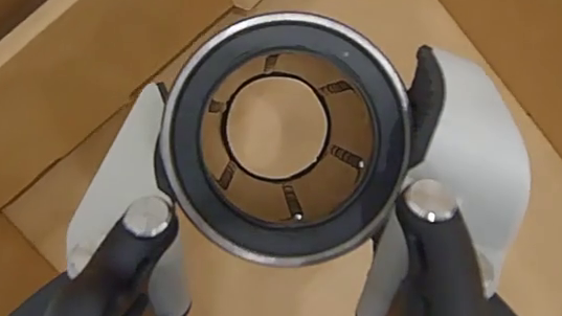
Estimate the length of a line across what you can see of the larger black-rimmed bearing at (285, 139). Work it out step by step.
Physical size ≈ 5.3 cm
Endpoints: (266, 262), (306, 13)
Size in the image = √((306 − 266)² + (262 − 13)²) = 252 px
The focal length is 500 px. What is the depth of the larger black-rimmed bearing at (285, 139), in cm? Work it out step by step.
Depth = focal length × physical size / size in the image = 500 × 5.3 / 252 = 10.5 cm
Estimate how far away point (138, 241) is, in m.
0.085
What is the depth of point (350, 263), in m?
0.219
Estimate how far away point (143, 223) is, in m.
0.088
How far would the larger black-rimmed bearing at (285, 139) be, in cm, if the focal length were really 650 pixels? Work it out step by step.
Depth = focal length × physical size / size in the image = 650 × 5.3 / 252 = 13.7 cm
